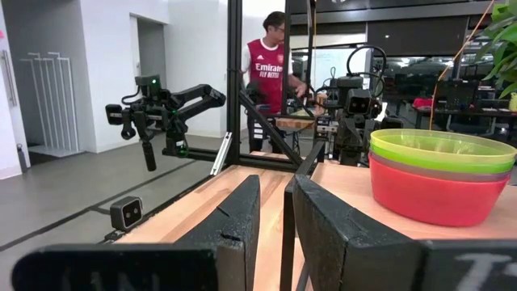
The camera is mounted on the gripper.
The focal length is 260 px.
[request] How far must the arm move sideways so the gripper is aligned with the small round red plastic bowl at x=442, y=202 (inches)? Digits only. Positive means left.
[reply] -5.8
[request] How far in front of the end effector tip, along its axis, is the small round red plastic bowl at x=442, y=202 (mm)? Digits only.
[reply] 94
